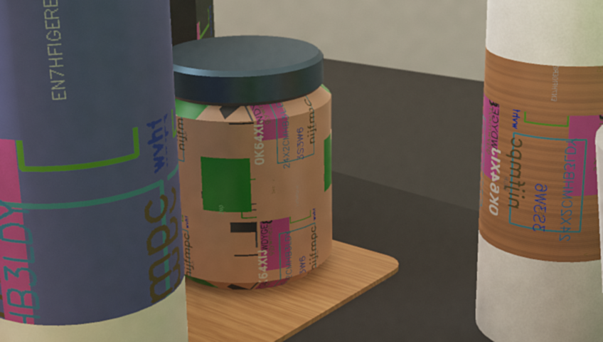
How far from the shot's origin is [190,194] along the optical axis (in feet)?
1.548

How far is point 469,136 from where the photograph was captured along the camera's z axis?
3.007 meters

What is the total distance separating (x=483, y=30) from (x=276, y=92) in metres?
3.133

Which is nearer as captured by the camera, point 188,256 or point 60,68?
point 60,68

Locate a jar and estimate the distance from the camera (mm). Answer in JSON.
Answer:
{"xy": [252, 159], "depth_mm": 460}

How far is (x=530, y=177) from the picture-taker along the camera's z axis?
409mm

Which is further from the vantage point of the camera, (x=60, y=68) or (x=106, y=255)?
(x=106, y=255)

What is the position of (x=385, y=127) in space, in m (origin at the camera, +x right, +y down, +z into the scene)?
(0.235, -0.120, 3.095)

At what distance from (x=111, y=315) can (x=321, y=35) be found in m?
3.543

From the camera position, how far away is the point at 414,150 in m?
2.899

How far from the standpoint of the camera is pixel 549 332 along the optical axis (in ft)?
1.396

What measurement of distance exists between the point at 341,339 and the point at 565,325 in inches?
3.46

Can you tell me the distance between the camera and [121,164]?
358 millimetres

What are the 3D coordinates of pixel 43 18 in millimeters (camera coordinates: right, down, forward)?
(-78, -46, 335)

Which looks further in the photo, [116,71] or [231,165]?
[231,165]

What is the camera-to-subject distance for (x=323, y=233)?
0.494 m

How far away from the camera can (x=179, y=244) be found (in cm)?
39.4

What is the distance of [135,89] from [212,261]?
5.45 inches
